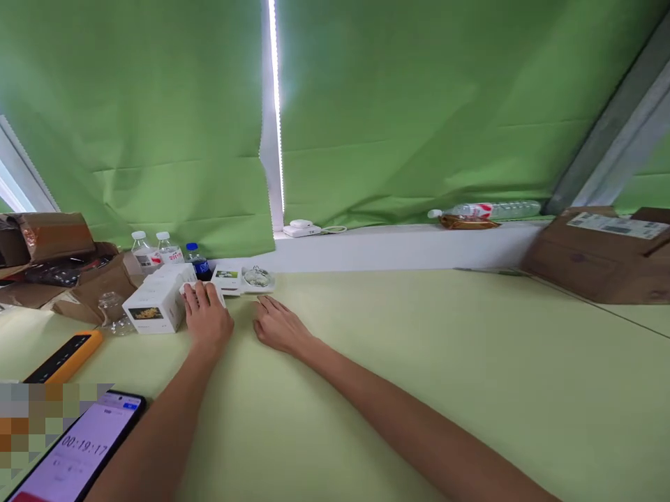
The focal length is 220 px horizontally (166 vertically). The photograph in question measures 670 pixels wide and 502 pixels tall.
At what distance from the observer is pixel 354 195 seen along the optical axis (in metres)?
0.66

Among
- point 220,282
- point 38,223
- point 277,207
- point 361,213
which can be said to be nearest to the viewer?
point 38,223

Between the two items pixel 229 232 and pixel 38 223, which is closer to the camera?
pixel 38 223

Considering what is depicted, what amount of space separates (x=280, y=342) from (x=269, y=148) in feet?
1.84

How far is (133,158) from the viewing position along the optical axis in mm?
386

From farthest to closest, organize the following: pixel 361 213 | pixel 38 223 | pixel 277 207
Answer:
1. pixel 361 213
2. pixel 277 207
3. pixel 38 223

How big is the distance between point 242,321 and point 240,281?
167 mm

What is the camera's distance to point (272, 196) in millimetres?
570

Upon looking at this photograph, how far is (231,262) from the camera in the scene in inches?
23.30

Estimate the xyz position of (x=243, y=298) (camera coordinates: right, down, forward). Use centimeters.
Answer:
(-21.4, 15.8, 50.4)

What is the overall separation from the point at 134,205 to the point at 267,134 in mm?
422

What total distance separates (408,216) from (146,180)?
0.73m

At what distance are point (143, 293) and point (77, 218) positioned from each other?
280 mm

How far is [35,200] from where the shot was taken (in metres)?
0.39

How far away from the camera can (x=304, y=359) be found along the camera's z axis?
346 millimetres

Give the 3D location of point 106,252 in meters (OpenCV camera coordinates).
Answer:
(-0.523, 0.006, 0.366)

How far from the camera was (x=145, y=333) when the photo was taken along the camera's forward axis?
0.35m

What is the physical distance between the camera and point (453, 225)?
0.67m

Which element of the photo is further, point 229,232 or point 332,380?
point 229,232

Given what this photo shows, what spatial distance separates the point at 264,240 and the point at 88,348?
0.49 meters

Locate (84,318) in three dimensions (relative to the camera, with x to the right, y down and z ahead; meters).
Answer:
(-0.549, 0.214, 0.336)

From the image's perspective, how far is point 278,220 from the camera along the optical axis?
0.62 meters
